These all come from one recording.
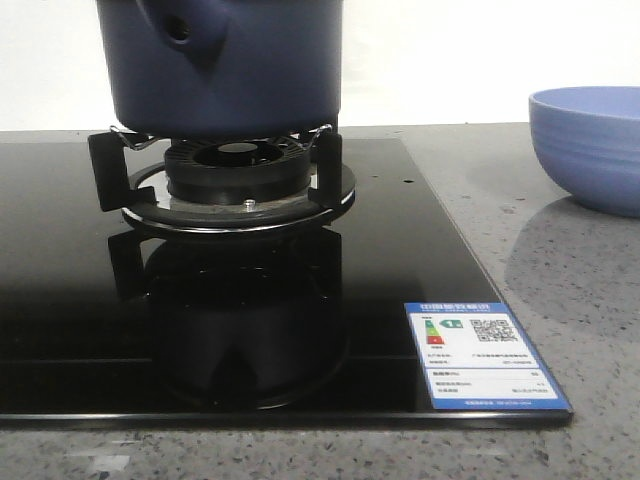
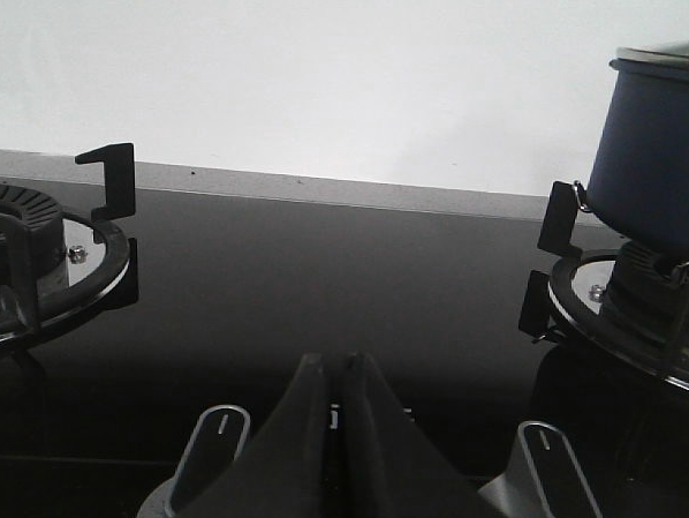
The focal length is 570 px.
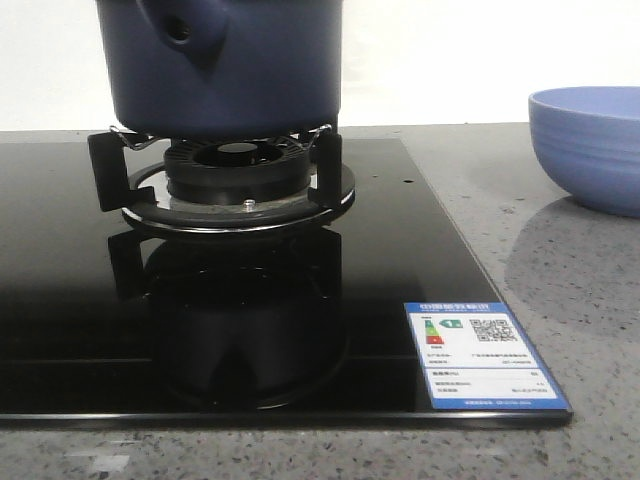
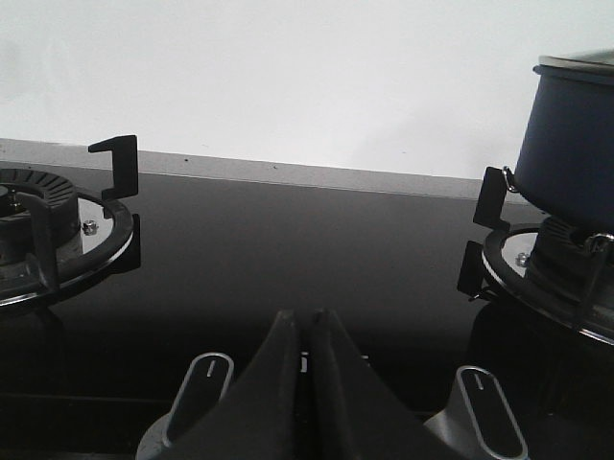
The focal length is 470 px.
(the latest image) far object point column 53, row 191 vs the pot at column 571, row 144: point column 53, row 191
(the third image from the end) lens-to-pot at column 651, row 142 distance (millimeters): 275
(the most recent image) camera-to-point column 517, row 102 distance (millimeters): 559
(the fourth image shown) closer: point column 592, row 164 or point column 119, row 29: point column 592, row 164
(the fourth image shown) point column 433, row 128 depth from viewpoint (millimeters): 567
